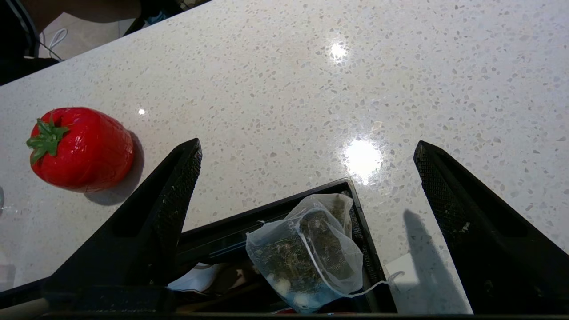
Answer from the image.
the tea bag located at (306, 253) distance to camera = 12 centimeters
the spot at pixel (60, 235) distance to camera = 29 centimeters
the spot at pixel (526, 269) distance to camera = 6 centimeters
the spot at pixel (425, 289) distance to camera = 19 centimeters
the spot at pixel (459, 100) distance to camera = 21 centimeters
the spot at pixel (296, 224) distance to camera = 12 centimeters
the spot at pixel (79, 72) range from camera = 32 centimeters
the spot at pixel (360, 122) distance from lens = 23 centimeters
